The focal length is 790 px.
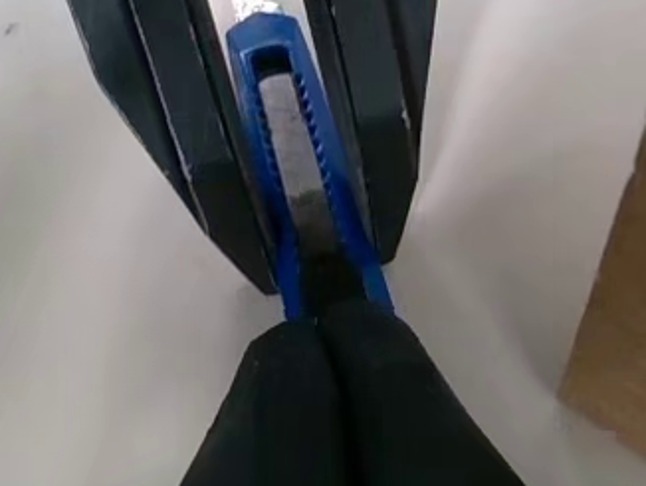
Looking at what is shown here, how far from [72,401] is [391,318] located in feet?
0.176

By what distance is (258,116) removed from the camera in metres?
0.118

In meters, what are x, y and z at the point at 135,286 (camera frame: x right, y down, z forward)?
(-0.028, 0.007, 0.117)

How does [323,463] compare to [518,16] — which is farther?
[518,16]

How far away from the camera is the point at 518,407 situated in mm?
98

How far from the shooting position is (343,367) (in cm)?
7.2

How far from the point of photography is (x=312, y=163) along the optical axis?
11.2cm

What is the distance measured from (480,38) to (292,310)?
6.3 centimetres

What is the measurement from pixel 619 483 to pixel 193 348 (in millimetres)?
58

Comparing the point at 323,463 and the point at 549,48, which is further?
the point at 549,48

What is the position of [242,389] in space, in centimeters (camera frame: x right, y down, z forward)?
(-0.7, 1.4, 7.1)

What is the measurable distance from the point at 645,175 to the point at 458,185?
0.204 ft

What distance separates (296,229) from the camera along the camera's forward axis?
0.106 meters

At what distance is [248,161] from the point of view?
0.094 meters

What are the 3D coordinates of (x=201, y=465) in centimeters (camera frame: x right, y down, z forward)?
(-1.0, 1.8, 6.4)

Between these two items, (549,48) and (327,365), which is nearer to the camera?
(327,365)

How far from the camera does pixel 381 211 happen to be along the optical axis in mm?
99

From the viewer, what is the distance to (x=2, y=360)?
0.369ft

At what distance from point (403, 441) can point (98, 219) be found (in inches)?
3.07

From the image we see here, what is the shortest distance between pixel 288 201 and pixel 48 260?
4.1cm

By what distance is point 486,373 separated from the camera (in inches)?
4.01
